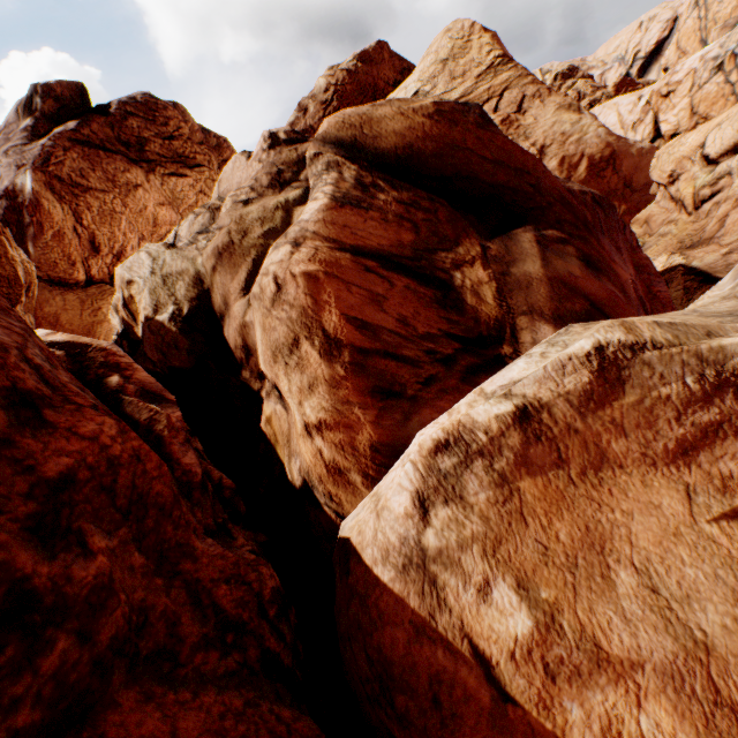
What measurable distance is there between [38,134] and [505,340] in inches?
1345

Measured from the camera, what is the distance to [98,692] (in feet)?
8.45

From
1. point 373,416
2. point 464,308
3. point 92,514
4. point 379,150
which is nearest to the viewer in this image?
point 92,514

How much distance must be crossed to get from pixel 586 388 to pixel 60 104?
3837cm

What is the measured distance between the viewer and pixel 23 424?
290cm

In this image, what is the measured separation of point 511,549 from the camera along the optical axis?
10.6ft

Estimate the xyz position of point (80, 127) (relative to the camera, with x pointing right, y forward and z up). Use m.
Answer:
(-19.90, 25.42, 16.64)

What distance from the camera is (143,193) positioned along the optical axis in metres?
26.1

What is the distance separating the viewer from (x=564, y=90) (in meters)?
72.2

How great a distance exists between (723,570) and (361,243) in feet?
21.8

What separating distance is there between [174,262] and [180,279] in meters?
0.72

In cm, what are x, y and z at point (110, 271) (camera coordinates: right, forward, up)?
(-1779, 2536, 670)

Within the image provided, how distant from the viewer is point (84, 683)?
251 cm

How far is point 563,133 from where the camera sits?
1175 inches

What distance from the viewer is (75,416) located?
340 cm

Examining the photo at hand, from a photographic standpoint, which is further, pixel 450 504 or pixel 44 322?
pixel 44 322

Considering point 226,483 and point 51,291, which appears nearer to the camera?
point 226,483

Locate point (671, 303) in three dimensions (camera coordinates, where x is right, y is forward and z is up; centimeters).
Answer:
(1093, 1332, 235)

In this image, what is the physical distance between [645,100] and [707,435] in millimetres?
67623

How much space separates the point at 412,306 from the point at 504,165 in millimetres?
4687

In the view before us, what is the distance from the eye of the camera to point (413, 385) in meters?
6.06

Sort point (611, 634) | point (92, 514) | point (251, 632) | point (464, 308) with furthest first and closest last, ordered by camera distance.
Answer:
point (464, 308)
point (251, 632)
point (92, 514)
point (611, 634)

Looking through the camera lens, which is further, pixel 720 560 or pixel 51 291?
pixel 51 291
